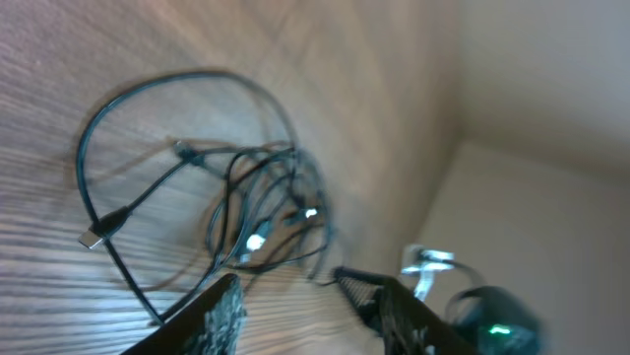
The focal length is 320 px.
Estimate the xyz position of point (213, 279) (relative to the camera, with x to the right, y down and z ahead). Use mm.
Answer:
(-92, 91, 287)

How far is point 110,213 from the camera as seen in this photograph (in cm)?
19.0

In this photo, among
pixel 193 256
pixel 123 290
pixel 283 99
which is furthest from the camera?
pixel 283 99

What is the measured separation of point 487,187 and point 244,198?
95.3 centimetres

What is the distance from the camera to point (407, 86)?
0.51 m

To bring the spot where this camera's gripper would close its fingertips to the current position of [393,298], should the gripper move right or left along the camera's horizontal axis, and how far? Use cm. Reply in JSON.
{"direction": "right", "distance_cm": 2.1}

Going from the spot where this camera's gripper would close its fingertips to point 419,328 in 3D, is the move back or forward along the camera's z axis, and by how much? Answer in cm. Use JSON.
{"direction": "back", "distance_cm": 3.2}

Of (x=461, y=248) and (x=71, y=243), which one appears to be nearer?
(x=71, y=243)

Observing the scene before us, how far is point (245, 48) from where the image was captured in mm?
229

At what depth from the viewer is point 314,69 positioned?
302mm

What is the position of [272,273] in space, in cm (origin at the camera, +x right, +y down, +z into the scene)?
(-5.0, 11.0, 36.9)

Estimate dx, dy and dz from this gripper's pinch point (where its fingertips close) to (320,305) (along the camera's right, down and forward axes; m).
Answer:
(0.009, 0.179, 0.441)

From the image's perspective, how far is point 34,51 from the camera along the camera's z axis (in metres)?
0.14

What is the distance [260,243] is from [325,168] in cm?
11.9

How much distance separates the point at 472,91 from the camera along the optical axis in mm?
800

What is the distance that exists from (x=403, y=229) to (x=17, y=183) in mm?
783

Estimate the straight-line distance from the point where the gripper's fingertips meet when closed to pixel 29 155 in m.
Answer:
0.15

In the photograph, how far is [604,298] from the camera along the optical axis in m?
0.83

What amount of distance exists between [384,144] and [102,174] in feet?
1.36

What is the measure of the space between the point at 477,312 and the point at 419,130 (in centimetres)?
39.6

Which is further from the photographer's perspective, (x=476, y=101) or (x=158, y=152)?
(x=476, y=101)

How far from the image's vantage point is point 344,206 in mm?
469

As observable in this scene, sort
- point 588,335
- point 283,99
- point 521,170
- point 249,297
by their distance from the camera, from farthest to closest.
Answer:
point 521,170, point 588,335, point 249,297, point 283,99

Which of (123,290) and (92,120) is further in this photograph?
(123,290)

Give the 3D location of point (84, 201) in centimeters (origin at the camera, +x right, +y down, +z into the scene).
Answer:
(-12.9, 1.3, 17.5)

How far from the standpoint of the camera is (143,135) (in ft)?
0.62

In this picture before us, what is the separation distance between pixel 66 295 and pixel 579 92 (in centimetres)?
85.2
